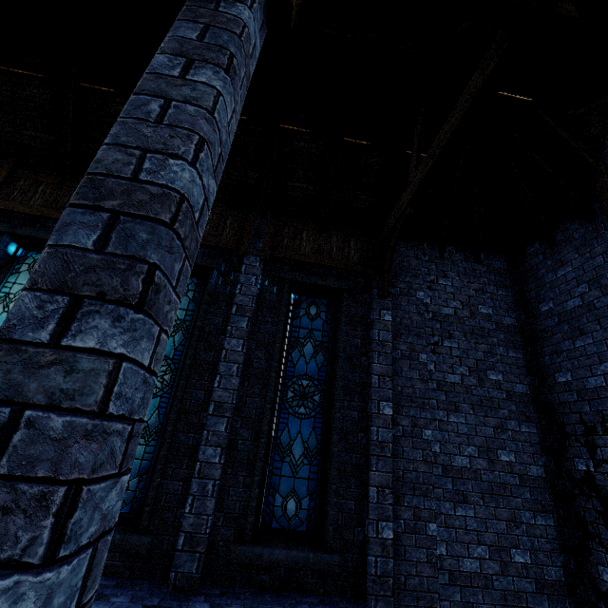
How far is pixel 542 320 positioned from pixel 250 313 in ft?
21.0

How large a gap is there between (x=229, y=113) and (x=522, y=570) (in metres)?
7.80

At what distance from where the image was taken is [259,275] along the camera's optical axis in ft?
21.9

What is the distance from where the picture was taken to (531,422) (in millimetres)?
6223

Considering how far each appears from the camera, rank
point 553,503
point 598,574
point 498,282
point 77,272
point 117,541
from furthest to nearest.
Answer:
1. point 498,282
2. point 553,503
3. point 598,574
4. point 117,541
5. point 77,272

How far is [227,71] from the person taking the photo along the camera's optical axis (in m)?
1.92

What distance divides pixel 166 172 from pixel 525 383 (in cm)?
781

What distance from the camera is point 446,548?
513 centimetres

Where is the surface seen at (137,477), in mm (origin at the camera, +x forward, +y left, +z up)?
(5305, 2909, -3025)

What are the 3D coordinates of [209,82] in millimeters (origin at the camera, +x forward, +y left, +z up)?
(1804, 561, 1316)

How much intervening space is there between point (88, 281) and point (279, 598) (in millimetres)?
5632

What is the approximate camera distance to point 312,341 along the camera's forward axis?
265 inches

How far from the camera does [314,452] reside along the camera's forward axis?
19.2 feet

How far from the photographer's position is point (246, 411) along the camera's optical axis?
5750mm

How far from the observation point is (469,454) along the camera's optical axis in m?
5.80

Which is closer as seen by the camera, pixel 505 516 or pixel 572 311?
pixel 505 516

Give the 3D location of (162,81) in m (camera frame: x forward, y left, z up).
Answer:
(1.74, 0.81, 1.28)

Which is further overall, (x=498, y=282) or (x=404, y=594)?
(x=498, y=282)

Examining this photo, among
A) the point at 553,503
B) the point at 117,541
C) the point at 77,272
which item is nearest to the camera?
the point at 77,272

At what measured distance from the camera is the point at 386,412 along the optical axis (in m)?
5.83

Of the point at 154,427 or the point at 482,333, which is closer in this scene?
the point at 154,427

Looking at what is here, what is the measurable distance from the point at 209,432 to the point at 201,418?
42 cm

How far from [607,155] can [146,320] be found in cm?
806
